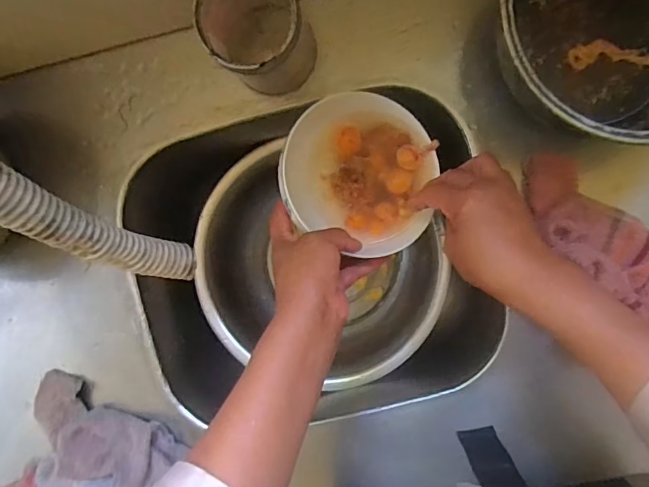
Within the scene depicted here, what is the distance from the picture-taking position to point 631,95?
0.407 metres

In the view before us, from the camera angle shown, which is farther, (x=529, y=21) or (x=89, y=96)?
(x=89, y=96)

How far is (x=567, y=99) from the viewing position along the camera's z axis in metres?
0.416

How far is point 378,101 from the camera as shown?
46.2 cm

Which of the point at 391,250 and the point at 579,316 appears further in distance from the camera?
the point at 391,250

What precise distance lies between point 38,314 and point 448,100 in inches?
18.56

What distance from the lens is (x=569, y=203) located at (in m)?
0.397

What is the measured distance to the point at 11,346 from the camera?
0.531 metres

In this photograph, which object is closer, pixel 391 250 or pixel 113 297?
pixel 391 250

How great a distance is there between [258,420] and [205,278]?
0.914 feet

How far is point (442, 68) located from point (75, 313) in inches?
17.66

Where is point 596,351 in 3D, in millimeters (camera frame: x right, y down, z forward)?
(180, 71, 292)

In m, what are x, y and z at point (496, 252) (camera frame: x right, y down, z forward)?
(0.127, 0.007, 0.336)

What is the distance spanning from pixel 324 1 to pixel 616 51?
0.889 ft

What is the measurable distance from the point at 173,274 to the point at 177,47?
292 millimetres

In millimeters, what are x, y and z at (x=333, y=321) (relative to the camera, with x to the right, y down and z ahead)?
(9, 62, 371)

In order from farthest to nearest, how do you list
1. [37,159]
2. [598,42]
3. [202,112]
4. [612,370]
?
[37,159]
[202,112]
[598,42]
[612,370]

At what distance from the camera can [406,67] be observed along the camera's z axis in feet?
1.475

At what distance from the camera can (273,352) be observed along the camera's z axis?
0.342m

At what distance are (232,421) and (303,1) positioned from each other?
36.8cm

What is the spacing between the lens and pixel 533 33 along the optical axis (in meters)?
0.417

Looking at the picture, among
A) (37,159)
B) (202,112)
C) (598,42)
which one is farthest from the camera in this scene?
(37,159)

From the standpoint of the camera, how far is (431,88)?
0.443 meters
